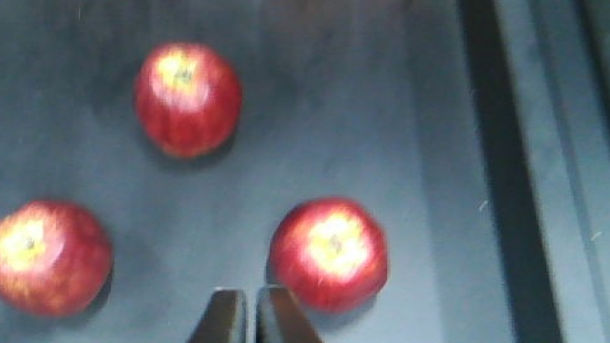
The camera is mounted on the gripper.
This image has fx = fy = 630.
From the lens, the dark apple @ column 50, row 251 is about 14.6 inches away.
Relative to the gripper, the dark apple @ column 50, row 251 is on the left.
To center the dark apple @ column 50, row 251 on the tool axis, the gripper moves 4.6 inches to the left and 4.1 inches down.
